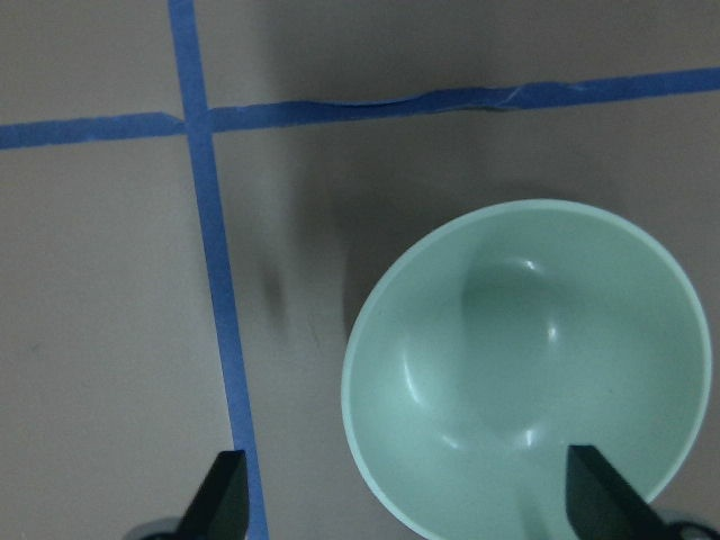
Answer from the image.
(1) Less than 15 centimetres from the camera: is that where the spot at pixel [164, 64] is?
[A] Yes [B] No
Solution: B
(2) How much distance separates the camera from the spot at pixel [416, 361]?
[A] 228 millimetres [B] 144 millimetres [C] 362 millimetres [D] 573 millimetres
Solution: A
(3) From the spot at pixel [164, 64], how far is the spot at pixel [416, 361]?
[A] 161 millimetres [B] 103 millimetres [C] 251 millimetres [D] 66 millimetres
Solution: A
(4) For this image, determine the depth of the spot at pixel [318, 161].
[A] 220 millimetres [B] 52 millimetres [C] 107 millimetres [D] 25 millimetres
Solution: A
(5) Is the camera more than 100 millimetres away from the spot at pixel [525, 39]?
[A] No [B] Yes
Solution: B
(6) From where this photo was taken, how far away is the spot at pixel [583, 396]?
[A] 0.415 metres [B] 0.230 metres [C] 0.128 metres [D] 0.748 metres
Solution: B
